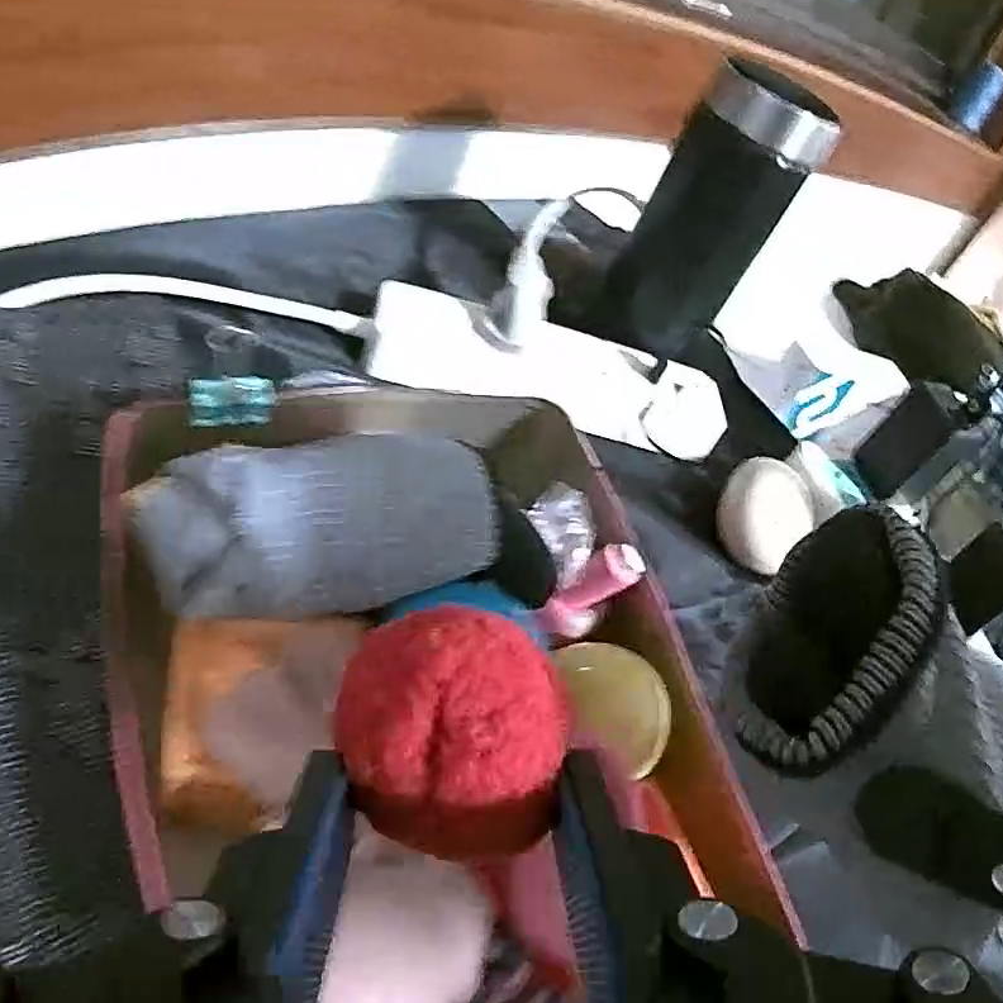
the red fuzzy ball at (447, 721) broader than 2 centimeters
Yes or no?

Yes

